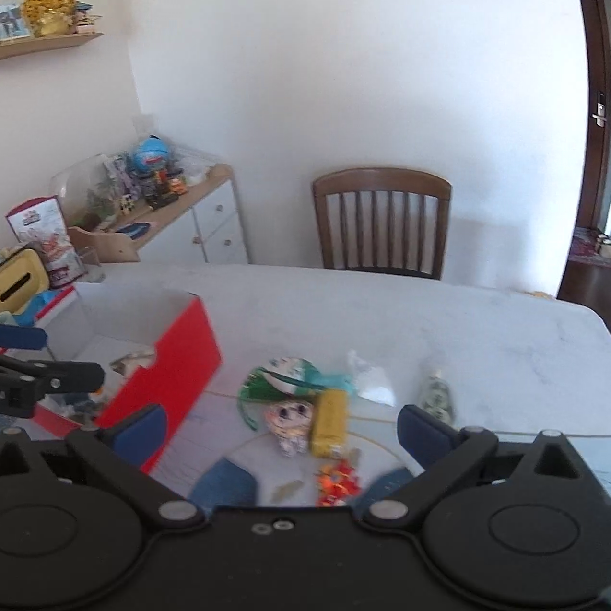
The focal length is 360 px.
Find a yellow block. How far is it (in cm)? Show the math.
Position in the image: (330, 424)
Opposite edges: (314, 422), (347, 425)
Apparent size = √((347 − 314)² + (425 − 422)²) = 33 px
Actual size ≈ 3.3 cm
Depth = focal length × actual size / apparent size = 360 × 3.3 / 33 = 36.0 cm
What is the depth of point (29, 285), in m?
0.676
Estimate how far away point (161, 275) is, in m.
0.723
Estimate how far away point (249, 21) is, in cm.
85.8
